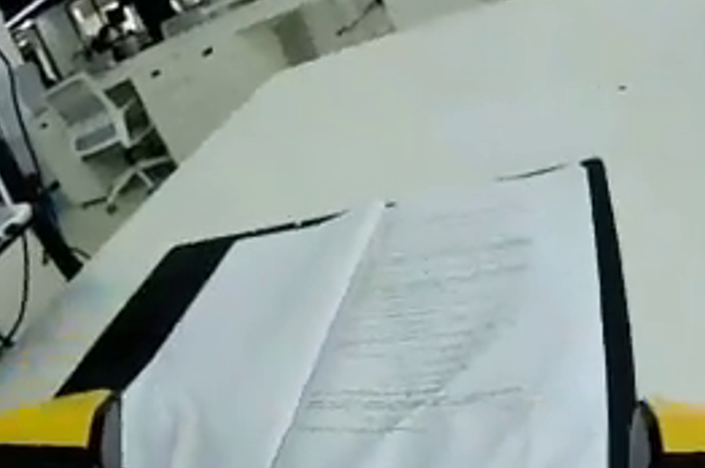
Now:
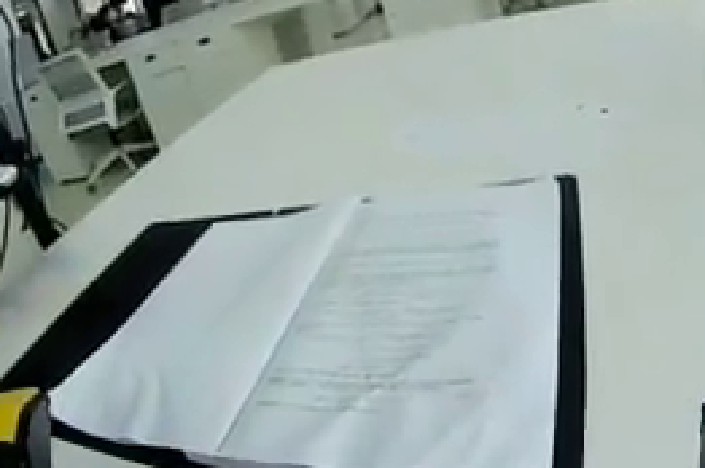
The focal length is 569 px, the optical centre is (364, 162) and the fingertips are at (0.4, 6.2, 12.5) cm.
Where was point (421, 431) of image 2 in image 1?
[470, 447]
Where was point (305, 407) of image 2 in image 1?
[349, 430]
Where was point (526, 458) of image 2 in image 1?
[581, 466]
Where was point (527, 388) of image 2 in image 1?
[576, 392]
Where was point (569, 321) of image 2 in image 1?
[611, 316]
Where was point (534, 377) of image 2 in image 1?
[581, 380]
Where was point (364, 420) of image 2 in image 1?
[411, 440]
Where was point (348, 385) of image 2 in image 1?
[391, 404]
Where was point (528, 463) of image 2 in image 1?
out of view
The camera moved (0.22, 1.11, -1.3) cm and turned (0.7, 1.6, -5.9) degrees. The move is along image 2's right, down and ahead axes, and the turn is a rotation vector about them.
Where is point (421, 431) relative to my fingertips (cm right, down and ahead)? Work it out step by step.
In image 1: (470, 447)
Lens distortion: too large to triangulate
Depth by eye ≈ 27.0 cm
Right of the camera ≈ 2.9 cm
Down from the camera ≈ 14.0 cm
Offset = (right, down, depth) − fingertips = (2.9, 14.0, 27.0) − (0.4, 6.2, 12.5) = (2.5, 7.8, 14.5) cm
Between the fingers? no
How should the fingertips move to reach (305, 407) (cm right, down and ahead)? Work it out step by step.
In image 1: (349, 430)
Lens distortion: too large to triangulate
Depth by eye ≈ 31.2 cm
Right of the camera ≈ -3.5 cm
Down from the camera ≈ 14.5 cm
Offset = (right, down, depth) − fingertips = (-3.5, 14.5, 31.2) − (0.4, 6.2, 12.5) = (-3.9, 8.3, 18.7) cm
Between the fingers? no
